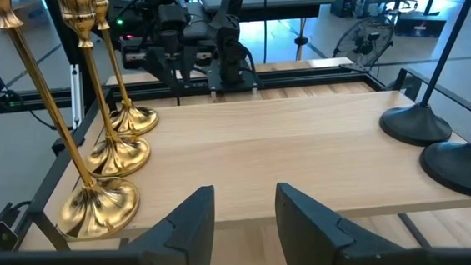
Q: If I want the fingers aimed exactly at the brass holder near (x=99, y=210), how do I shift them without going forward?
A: left by 0.110 meters, then down by 0.069 meters
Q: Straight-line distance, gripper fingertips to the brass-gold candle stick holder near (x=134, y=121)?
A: 0.247 meters
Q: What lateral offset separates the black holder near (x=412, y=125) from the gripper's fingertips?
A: right by 0.195 meters
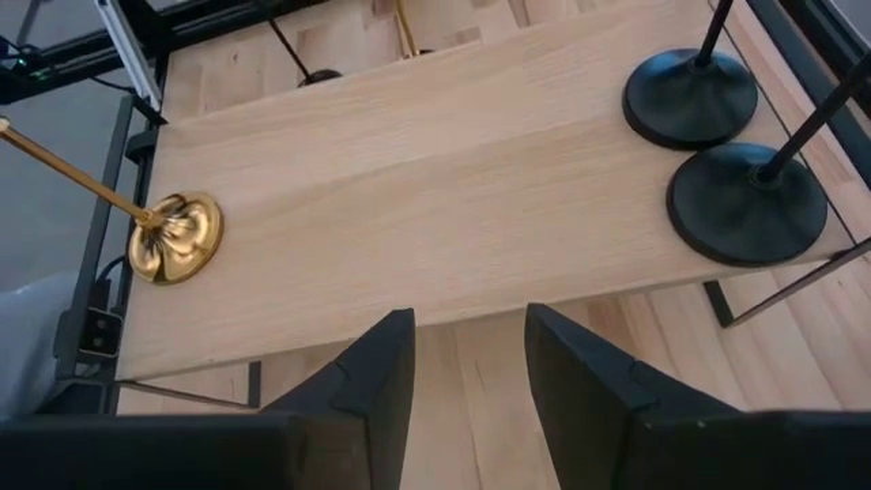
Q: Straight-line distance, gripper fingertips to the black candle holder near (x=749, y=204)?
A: 0.183 meters
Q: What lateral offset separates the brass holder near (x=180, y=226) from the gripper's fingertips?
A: left by 0.174 meters
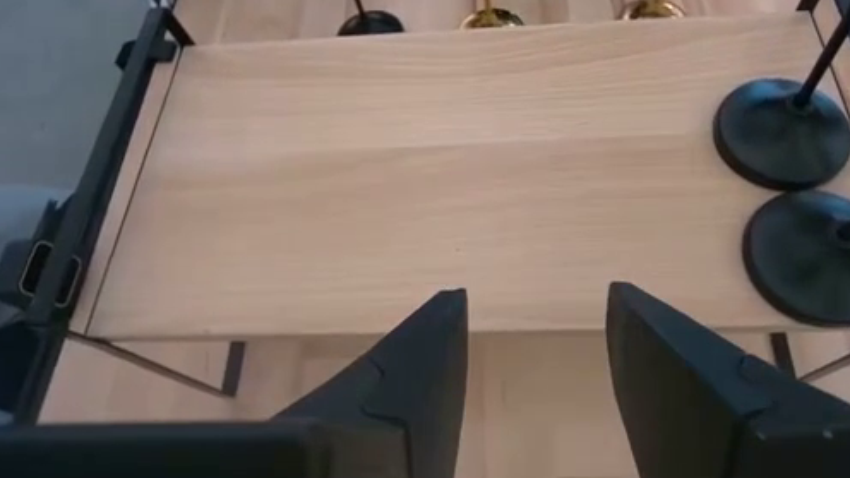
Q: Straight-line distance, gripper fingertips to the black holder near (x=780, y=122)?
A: 0.236 meters
